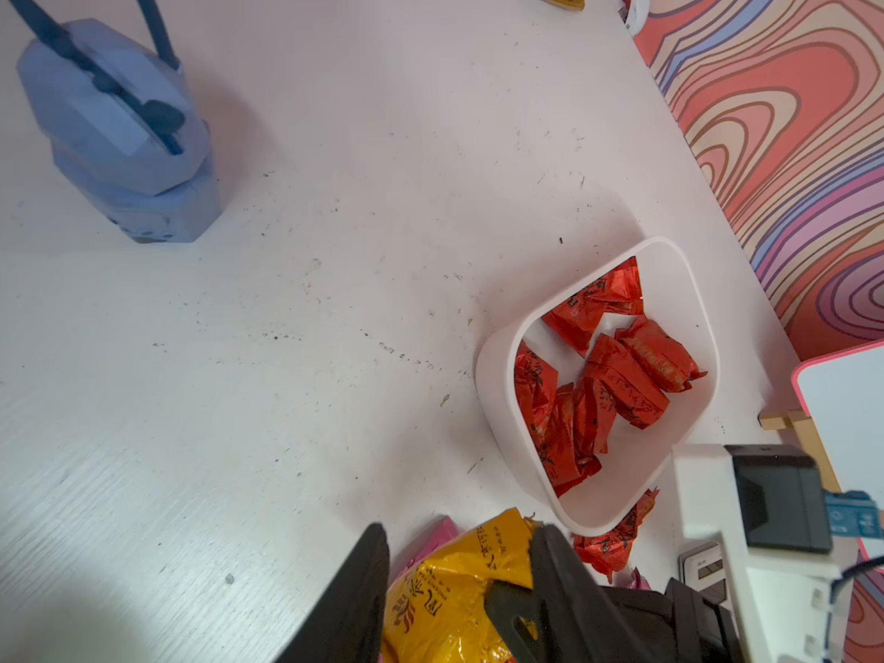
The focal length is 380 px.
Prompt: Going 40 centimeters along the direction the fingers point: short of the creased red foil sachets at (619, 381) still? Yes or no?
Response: No

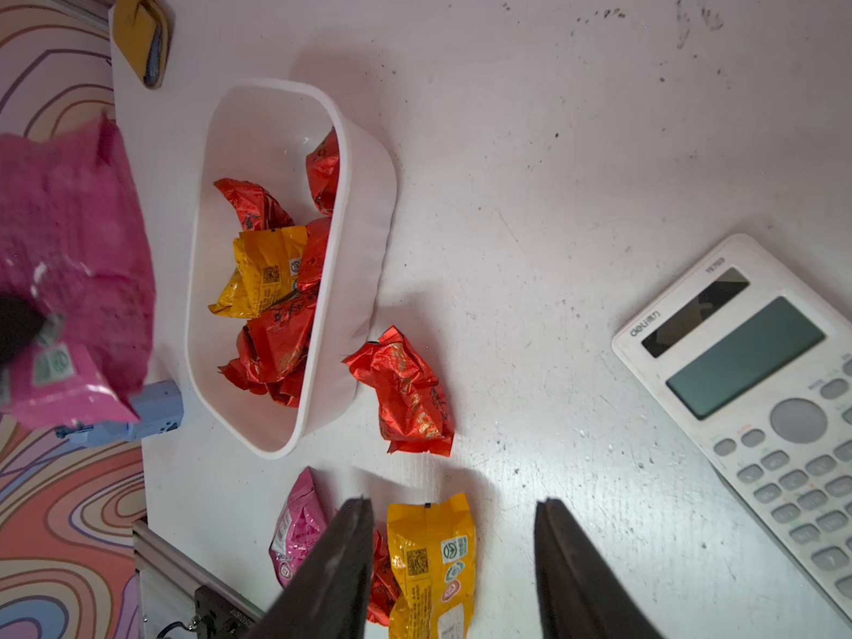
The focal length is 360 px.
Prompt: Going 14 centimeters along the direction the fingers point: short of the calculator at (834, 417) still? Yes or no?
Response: No

